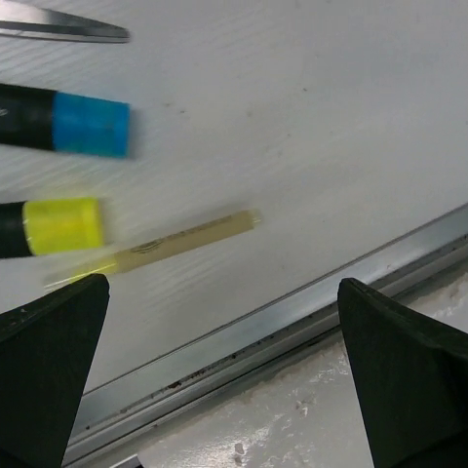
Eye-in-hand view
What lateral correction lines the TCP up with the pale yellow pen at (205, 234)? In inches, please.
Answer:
Left by 0.4 in
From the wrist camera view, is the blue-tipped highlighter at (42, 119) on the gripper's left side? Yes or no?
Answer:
Yes
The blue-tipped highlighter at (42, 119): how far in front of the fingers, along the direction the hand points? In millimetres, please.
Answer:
64 mm
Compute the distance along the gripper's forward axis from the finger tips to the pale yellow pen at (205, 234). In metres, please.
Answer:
0.052 m
